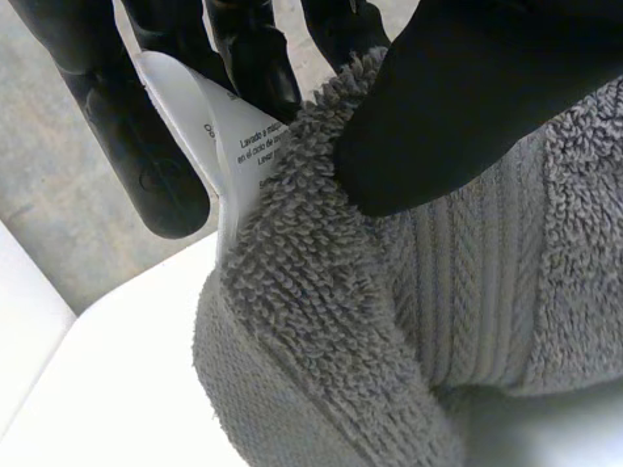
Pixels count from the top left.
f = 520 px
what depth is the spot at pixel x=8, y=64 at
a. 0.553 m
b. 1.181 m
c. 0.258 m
a
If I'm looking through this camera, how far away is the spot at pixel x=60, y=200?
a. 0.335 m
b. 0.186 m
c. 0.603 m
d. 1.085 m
c
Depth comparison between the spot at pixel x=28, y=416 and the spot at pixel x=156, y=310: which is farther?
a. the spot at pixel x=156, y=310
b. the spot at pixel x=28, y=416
a
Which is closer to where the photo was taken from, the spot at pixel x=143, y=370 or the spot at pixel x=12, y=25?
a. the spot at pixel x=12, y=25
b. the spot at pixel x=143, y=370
b
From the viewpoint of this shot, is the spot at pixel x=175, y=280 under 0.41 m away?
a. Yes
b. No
b
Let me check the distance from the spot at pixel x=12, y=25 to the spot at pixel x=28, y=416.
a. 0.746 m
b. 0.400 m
b
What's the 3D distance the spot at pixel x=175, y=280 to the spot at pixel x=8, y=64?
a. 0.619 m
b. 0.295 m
b
